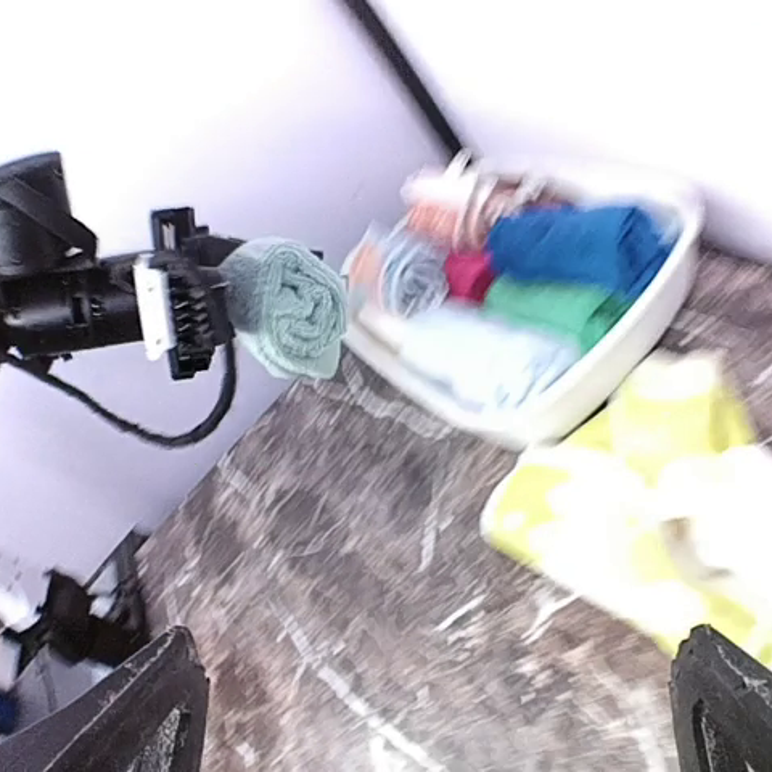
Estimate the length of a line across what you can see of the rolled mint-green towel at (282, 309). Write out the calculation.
Physical size: about 7.3 cm
Edges: (282, 238), (282, 378)
Size in the image = 378 - 238 = 140 px
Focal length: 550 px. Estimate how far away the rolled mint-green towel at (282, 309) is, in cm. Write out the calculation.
Distance from the camera = focal length * physical size / size in the image = 550 * 7.3 / 140 = 28.7 cm
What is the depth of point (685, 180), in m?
0.465
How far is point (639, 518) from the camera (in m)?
0.318
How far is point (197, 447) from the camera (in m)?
0.723
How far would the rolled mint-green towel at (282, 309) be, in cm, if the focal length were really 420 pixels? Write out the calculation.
Distance from the camera = focal length * physical size / size in the image = 420 * 7.3 / 140 = 21.9 cm
